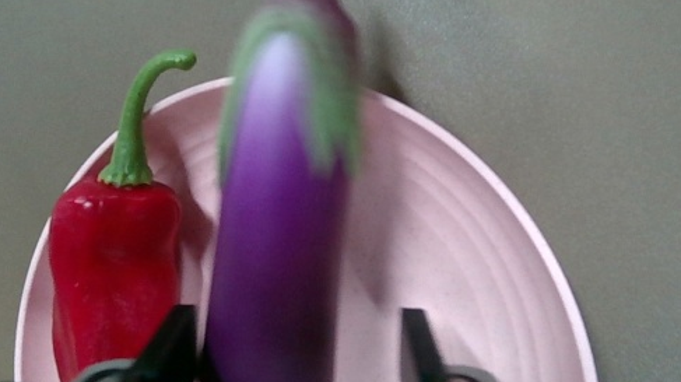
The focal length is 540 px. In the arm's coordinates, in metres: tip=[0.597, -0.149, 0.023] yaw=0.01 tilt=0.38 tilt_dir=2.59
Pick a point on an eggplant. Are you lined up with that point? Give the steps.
Eggplant: at (291, 129)
Going straight down, the gripper lands at: (297, 353)
Gap right in the picture ≈ 0.013 m
Gap up in the picture ≈ 0.064 m
Picture right, in the arm's axes = (cos(yaw), sin(yaw)) = (cos(0.01), sin(0.01)) = (1.000, 0.010)
Picture up, in the arm's axes = (-sin(yaw), cos(yaw)) = (-0.010, 1.000)
Move = gap right × picture right + gap up × picture up = 0.013 × (1.000, 0.010) + 0.064 × (-0.010, 1.000) = (0.012, 0.064) m
Goal = tip + move = (0.597, -0.149) + (0.012, 0.064) = (0.609, -0.085) m
Distance to move = √(0.012² + 0.064²) = 0.065 m
Lined up (within 0.02 m)? 0.065 ≥ 0.02, so no
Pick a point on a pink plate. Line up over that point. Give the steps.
Pink plate: at (443, 241)
Going straight down, the gripper lands at: (297, 353)
Gap right in the picture ≈ 0.042 m
Gap up in the picture ≈ 0.033 m
Picture right, in the arm's axes = (cos(yaw), sin(yaw)) = (cos(0.01), sin(0.01)) = (1.000, 0.010)
Picture up, in the arm's axes = (-sin(yaw), cos(yaw)) = (-0.010, 1.000)
Move = gap right × picture right + gap up × picture up = 0.042 × (1.000, 0.010) + 0.033 × (-0.010, 1.000) = (0.042, 0.033) m
Goal = tip + move = (0.597, -0.149) + (0.042, 0.033) = (0.639, -0.116) m
Distance to move = √(0.042² + 0.033²) = 0.053 m
Lined up already (within 0.02 m)? 0.053 ≥ 0.02, so no
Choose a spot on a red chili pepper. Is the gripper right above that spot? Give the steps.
Red chili pepper: at (118, 218)
Going straight down, the gripper lands at: (297, 353)
Gap right in the picture ≈ -0.059 m
Gap up in the picture ≈ 0.042 m
Picture right, in the arm's axes = (cos(yaw), sin(yaw)) = (cos(0.01), sin(0.01)) = (1.000, 0.010)
Picture up, in the arm's axes = (-sin(yaw), cos(yaw)) = (-0.010, 1.000)
Move = gap right × picture right + gap up × picture up = -0.059 × (1.000, 0.010) + 0.042 × (-0.010, 1.000) = (-0.059, 0.041) m
Goal = tip + move = (0.597, -0.149) + (-0.059, 0.041) = (0.538, -0.108) m
Distance to move = √((-0.059)² + 0.041²) = 0.072 m
Lined up (within 0.02 m)? 0.072 ≥ 0.02, so no
